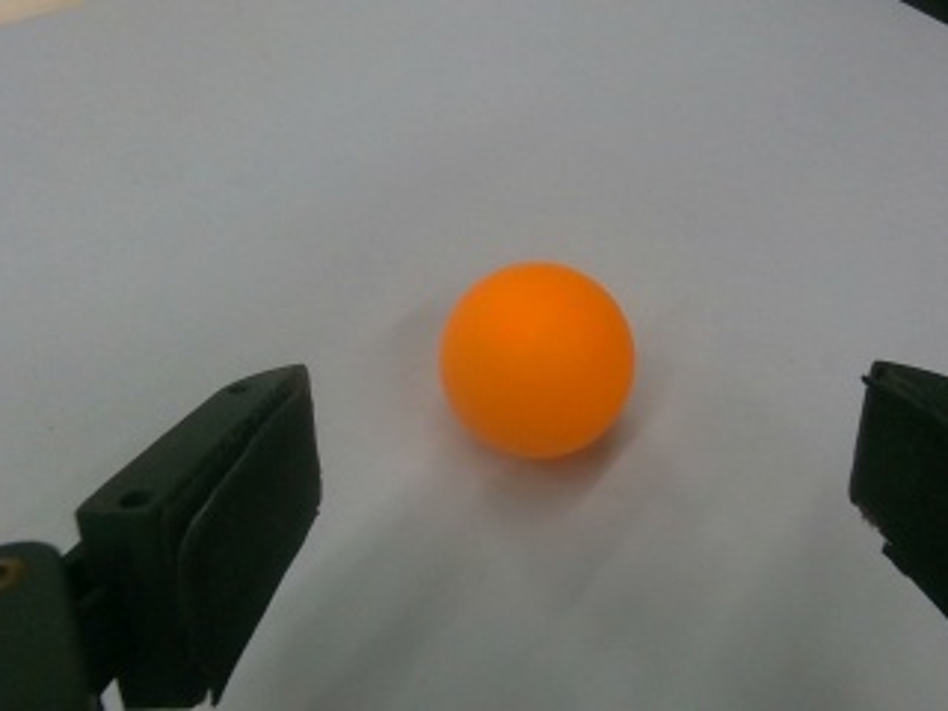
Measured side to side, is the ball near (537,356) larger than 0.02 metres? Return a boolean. true
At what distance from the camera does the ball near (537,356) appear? 4.6 inches
